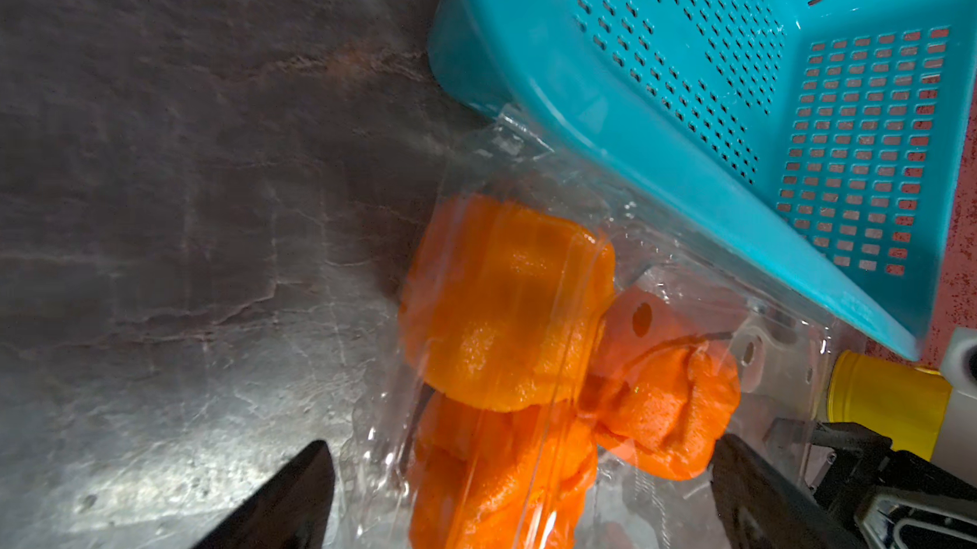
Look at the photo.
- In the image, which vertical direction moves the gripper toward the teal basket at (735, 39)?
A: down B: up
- B
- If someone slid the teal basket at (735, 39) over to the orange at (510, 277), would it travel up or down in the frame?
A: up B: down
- B
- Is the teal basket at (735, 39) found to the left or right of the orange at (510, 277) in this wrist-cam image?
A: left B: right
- B
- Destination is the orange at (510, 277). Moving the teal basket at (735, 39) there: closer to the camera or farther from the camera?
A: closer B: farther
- A
